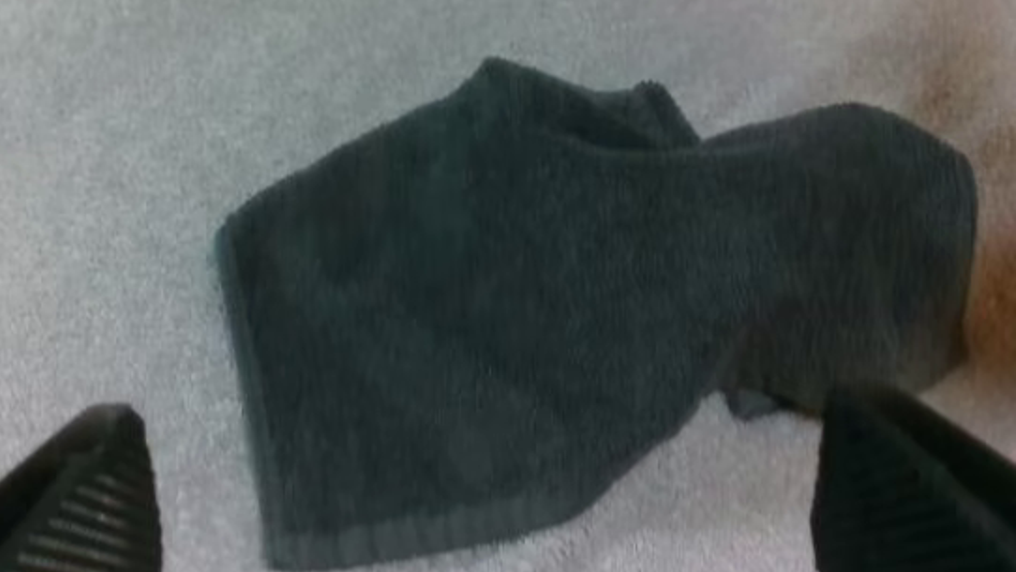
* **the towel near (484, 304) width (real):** 15 cm
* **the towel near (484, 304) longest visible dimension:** 27 cm
